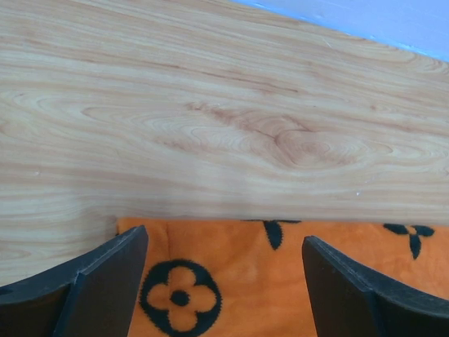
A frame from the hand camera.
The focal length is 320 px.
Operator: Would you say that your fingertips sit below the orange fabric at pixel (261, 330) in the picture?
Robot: No.
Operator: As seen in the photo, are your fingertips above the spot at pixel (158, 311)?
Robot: Yes.
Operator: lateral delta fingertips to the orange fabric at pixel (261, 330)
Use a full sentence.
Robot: The lateral offset of the orange fabric from the gripper fingertips is 27 mm to the right.
